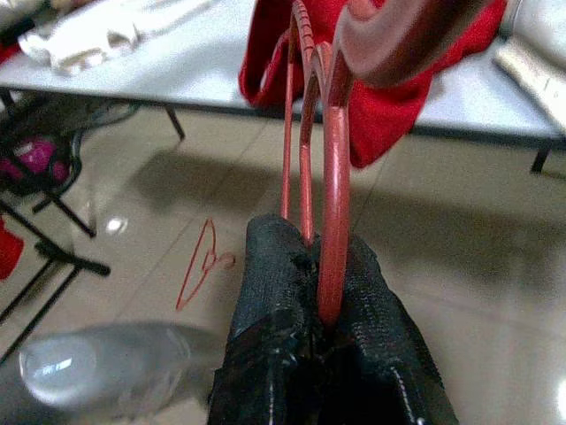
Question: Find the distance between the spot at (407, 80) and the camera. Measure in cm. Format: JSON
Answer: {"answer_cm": 5.0}

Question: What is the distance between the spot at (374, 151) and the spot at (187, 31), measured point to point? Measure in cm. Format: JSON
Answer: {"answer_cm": 33.8}

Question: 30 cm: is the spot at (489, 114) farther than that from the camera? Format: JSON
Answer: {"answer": false}

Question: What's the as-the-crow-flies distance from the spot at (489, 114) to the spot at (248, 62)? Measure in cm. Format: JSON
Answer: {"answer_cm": 17.9}

